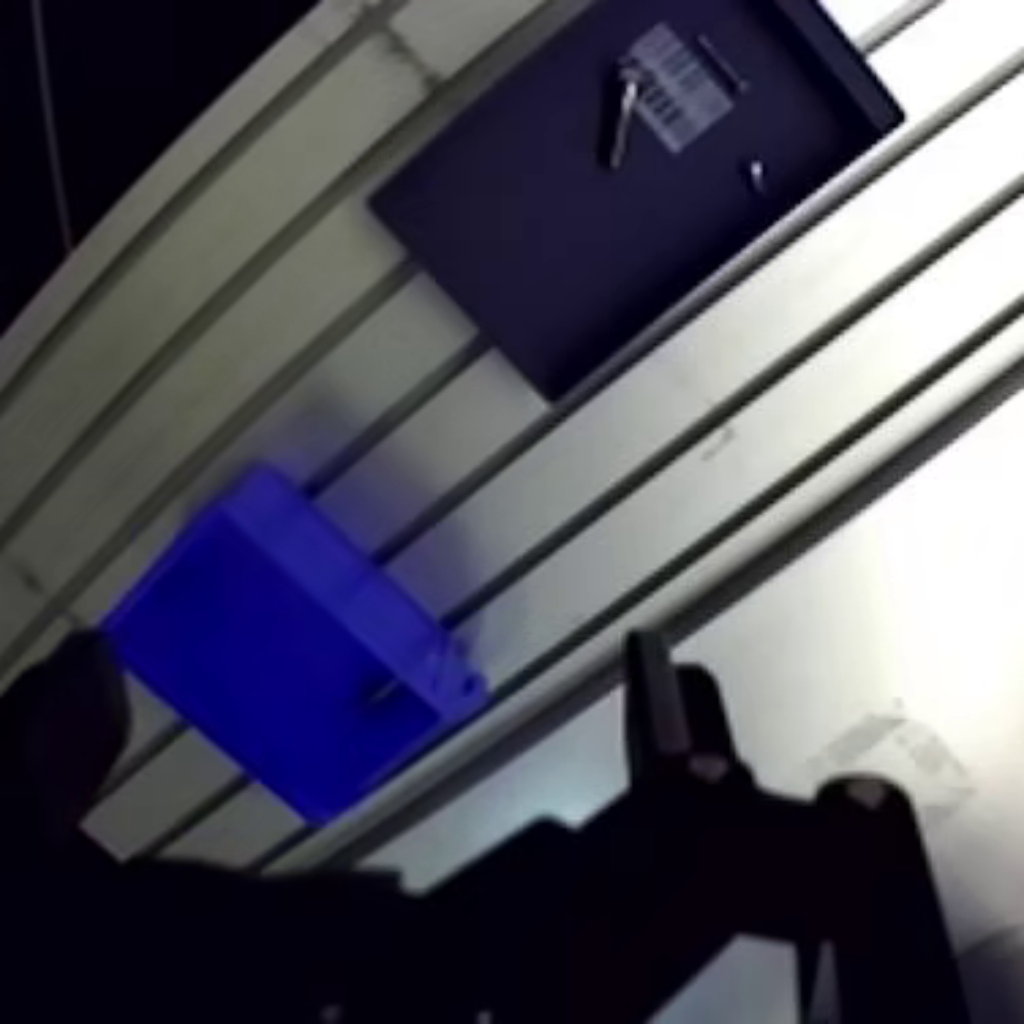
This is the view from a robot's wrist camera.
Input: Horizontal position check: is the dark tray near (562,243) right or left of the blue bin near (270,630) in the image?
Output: right
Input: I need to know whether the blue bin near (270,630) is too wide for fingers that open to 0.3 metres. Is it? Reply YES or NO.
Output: NO
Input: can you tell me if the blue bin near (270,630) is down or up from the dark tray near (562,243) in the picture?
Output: down
